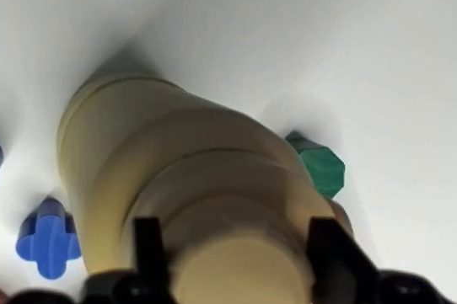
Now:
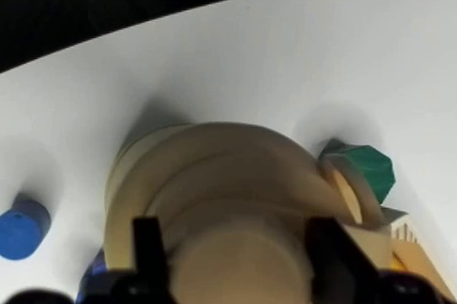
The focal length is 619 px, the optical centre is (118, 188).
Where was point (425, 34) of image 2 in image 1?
[404, 46]
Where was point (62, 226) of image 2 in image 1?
[13, 165]
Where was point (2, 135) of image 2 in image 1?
out of view
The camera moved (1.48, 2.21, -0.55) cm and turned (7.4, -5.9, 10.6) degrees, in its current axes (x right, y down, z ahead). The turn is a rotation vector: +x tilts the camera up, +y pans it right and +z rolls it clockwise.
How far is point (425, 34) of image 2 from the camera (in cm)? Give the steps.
Match in image 1: (404, 46)
Lens distortion: small
Without the rotation = (404, 46) rotated by (-7.4, 5.9, -10.6) degrees = (451, 66)
Shift in y = 66 − 34 = 32 px
Pixels from centre = 66 − 188 = -122 px
Depth = (focal length × move down − pixels from centre × move ahead) ÷ shift = (619 × 2.21 − (-122) × (-0.55)) ÷ 32 = (1367.99 − 67.1) ÷ 32 = 1300.89 ÷ 32 = 40.7 cm
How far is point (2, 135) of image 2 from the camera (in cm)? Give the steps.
Match in image 1: out of view, so can't triangulate
Depth ≈ 41.8 cm
